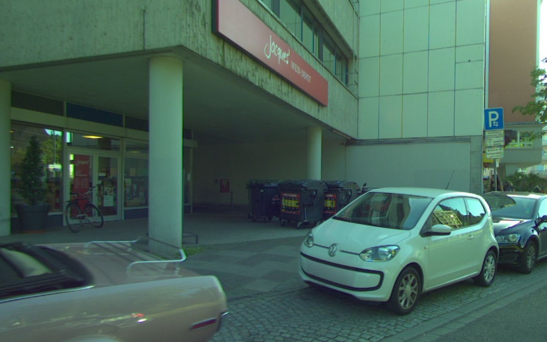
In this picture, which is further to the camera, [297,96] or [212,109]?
[212,109]

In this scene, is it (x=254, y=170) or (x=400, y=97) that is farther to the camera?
(x=254, y=170)

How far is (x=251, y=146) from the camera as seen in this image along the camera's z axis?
23.9m

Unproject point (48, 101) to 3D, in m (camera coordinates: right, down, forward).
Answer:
(-6.17, -1.83, 12.11)

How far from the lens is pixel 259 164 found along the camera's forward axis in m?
23.6

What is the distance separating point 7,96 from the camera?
11.0 meters

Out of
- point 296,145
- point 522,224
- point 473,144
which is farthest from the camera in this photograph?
point 296,145

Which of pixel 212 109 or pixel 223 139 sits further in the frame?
pixel 223 139

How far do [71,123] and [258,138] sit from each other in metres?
11.0

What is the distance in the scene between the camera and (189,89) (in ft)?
35.7

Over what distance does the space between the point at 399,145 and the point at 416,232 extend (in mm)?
15472

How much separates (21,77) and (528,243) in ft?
36.6

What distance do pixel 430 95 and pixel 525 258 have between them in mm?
13339

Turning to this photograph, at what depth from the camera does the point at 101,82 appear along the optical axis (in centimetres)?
1032

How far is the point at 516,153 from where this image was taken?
45.5 meters

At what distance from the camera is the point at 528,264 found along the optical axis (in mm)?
7618

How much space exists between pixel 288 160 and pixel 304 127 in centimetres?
532

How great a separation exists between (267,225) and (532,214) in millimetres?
7169

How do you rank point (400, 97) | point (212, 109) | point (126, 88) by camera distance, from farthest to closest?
point (400, 97), point (212, 109), point (126, 88)

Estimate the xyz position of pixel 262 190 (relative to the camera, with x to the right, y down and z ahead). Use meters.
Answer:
(-0.35, 0.61, 14.33)

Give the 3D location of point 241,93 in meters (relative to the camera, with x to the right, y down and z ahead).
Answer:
(-0.83, -1.93, 11.26)

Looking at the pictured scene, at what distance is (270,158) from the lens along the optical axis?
23.3 meters

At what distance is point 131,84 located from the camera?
1048 centimetres
